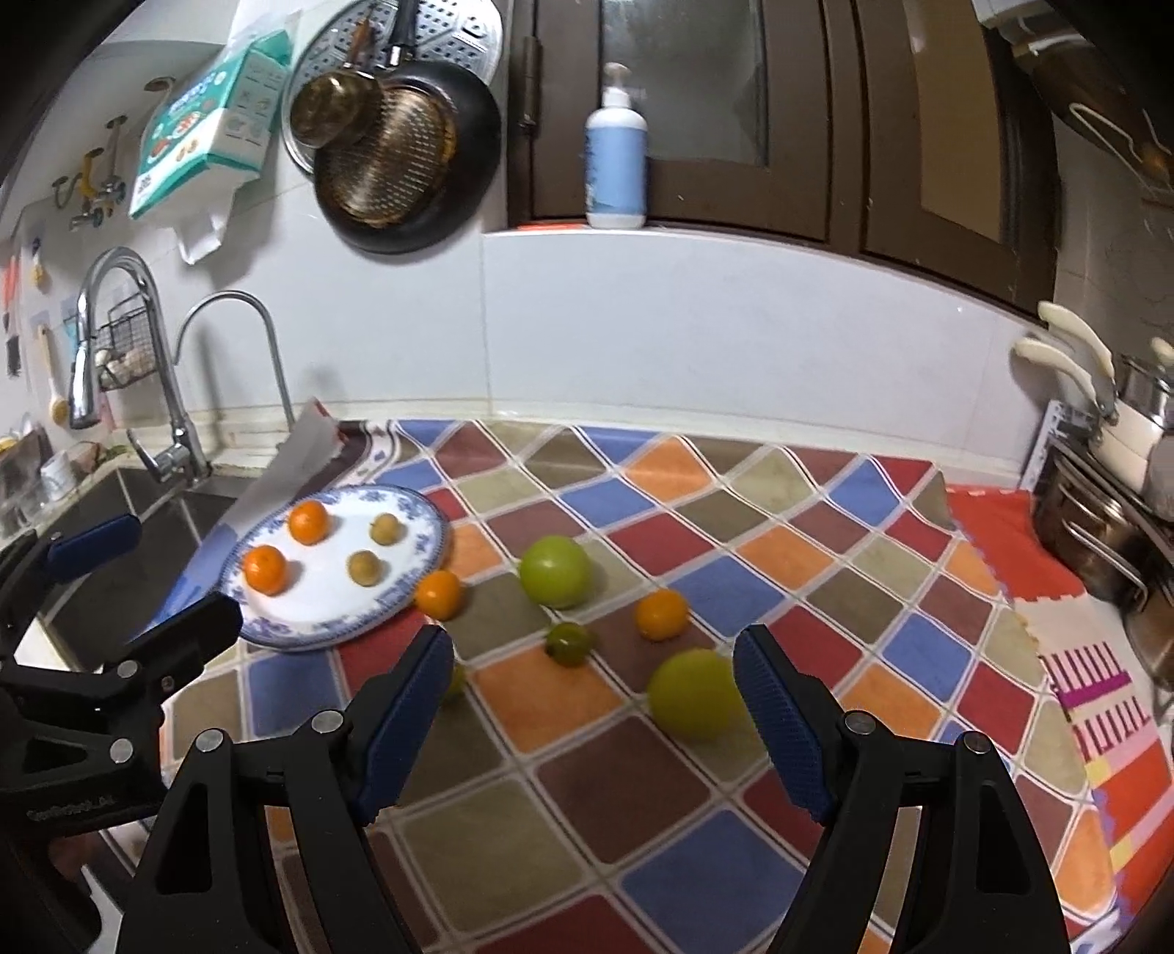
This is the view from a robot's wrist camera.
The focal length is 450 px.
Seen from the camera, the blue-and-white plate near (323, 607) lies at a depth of 296 mm.
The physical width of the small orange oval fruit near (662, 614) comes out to 36 mm.
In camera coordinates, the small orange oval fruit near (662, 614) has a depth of 277 mm.
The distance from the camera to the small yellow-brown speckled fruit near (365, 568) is 309 mm.
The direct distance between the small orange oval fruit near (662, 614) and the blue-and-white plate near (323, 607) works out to 250 mm.
